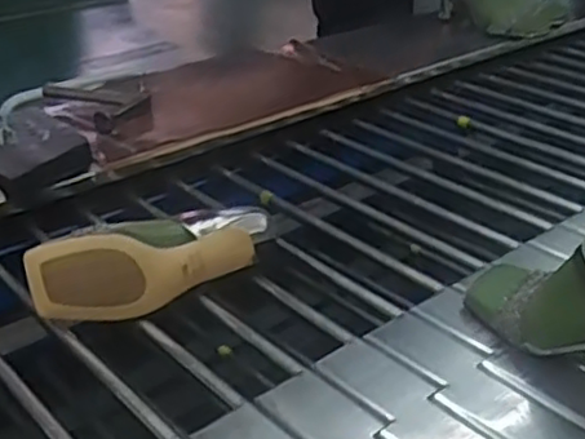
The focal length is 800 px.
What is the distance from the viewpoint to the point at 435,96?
129.2cm

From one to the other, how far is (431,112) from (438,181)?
23.1cm

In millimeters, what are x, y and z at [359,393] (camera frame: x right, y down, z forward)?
(55, 143, 661)

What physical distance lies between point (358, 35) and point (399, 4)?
47.8 centimetres

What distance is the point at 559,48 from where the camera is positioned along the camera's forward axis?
1559 mm

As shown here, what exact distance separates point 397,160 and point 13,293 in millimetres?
533

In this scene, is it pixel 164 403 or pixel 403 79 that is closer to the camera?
pixel 164 403

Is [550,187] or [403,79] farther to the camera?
[403,79]

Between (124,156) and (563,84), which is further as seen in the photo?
(563,84)

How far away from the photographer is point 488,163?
110.4 cm

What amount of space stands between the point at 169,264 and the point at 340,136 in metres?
0.469

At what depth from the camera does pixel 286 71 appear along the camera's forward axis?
50.23 inches

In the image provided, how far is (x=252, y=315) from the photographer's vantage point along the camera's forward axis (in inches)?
42.99

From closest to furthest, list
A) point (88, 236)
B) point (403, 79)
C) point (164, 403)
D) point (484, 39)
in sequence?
1. point (88, 236)
2. point (164, 403)
3. point (403, 79)
4. point (484, 39)

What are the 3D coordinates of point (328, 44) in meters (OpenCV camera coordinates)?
(0.079, -0.381, 1.751)

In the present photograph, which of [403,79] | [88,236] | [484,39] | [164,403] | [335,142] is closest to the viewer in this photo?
[88,236]

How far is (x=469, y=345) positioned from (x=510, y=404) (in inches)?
3.27

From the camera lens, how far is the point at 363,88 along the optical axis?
47.85 inches

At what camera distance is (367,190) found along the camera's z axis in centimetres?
102.4

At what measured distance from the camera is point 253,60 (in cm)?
131.5

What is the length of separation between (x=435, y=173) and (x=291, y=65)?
1.139 feet

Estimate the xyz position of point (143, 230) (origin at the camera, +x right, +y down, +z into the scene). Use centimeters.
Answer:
(-14.2, 1.0, 77.4)

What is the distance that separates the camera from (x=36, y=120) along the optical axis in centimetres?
100.7
